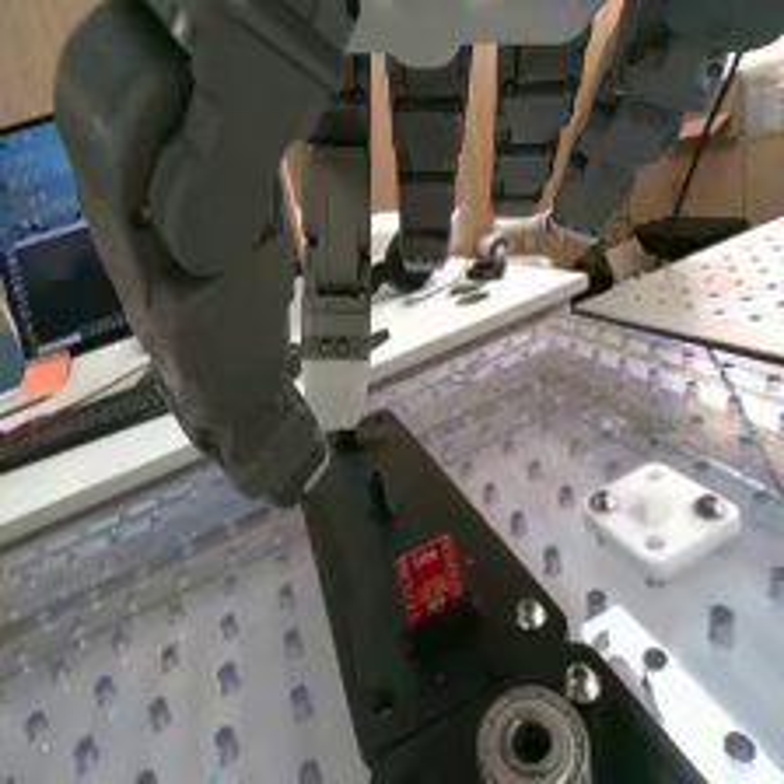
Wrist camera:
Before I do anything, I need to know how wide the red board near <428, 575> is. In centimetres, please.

2.1cm

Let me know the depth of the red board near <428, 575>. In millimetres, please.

156mm

